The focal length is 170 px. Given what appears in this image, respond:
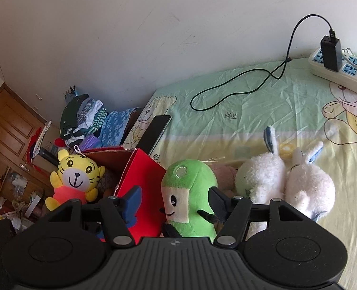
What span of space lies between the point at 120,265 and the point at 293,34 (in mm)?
517

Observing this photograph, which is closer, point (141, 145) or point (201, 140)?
point (201, 140)

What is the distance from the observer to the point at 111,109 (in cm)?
103.2

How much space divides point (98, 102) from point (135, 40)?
45.2cm

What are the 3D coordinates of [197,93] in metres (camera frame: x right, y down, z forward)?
(0.058, -0.156, 0.522)

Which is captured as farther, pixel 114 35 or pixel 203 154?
pixel 114 35

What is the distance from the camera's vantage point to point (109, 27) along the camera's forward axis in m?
0.503

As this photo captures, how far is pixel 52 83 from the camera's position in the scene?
3.330 feet

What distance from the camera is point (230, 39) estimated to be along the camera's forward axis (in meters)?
0.416

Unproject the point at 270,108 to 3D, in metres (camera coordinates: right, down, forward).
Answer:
(0.195, -0.079, 0.337)

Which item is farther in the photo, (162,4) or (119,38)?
(119,38)

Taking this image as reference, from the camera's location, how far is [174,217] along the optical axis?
0.209m

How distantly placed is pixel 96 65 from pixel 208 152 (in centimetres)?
68.7

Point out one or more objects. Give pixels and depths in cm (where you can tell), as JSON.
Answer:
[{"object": "black cable", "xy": [234, 89]}, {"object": "dark phone", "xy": [155, 134], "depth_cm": 50.7}, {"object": "power strip", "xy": [344, 79]}, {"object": "yellow tiger plush", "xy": [76, 179], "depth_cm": 38.3}, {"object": "green plush", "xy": [189, 200], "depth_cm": 19.9}, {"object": "bear-print cloth", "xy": [258, 125], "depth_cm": 33.3}]

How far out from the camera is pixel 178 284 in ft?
0.123

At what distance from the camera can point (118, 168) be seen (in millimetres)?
427

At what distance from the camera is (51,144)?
1133 mm

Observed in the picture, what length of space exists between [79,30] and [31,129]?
226.0 centimetres
